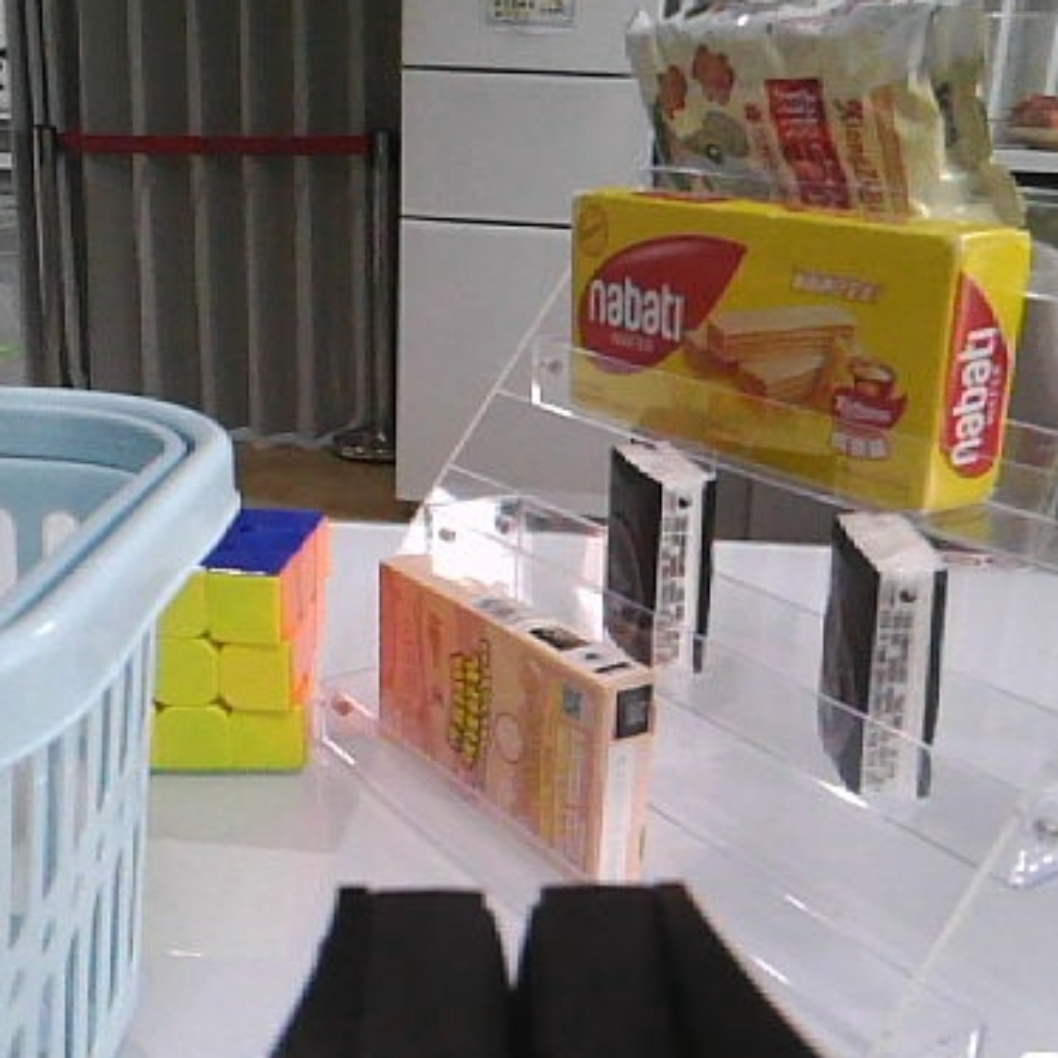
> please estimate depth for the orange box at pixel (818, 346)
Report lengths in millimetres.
479 mm
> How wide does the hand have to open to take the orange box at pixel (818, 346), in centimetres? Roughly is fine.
9 cm
